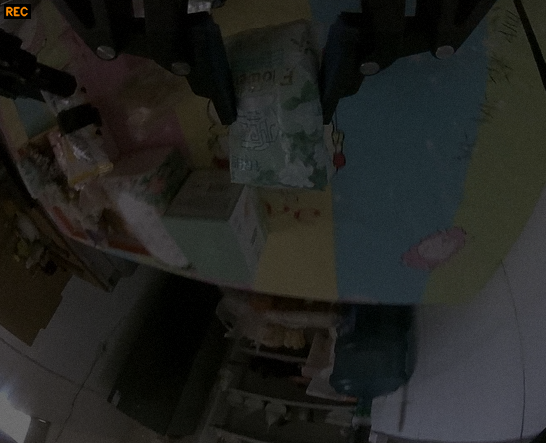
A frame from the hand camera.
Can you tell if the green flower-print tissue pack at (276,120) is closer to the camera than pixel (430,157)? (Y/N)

Y

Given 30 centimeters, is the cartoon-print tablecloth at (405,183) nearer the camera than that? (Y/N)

Y

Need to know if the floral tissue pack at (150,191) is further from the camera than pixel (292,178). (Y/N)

Y

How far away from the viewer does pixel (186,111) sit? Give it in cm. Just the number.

19.9

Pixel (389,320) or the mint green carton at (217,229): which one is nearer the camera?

mint green carton at (217,229)

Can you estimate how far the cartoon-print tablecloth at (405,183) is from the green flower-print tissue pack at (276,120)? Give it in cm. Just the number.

15.5

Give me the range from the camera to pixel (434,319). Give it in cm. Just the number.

53.4

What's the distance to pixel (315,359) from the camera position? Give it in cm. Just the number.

114.5

